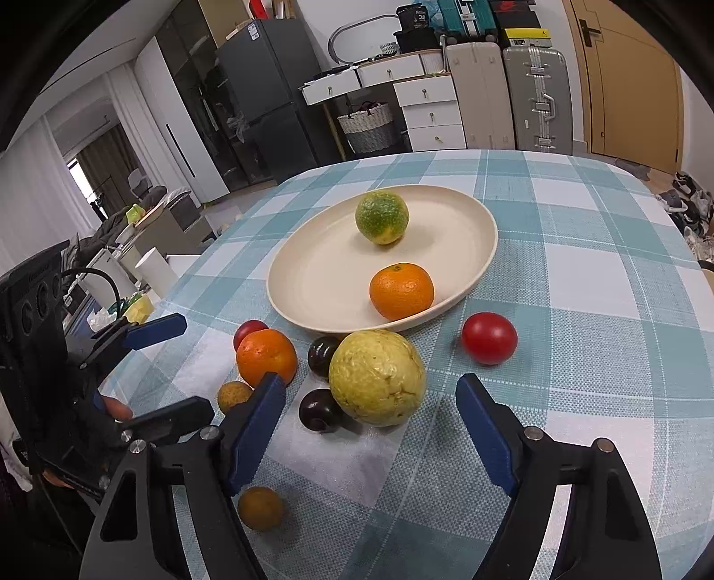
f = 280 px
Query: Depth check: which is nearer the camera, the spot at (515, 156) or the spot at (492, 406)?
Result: the spot at (492, 406)
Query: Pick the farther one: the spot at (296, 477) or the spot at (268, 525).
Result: the spot at (296, 477)
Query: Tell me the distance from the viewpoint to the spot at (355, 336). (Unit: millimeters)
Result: 129 mm
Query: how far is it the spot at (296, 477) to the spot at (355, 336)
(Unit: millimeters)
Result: 90 mm
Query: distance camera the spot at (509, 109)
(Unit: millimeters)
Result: 1028 mm
